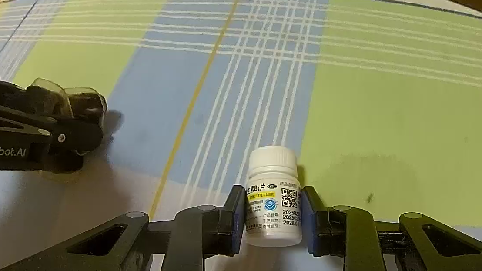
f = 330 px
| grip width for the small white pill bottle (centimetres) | 2.1 |
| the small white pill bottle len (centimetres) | 4.2 |
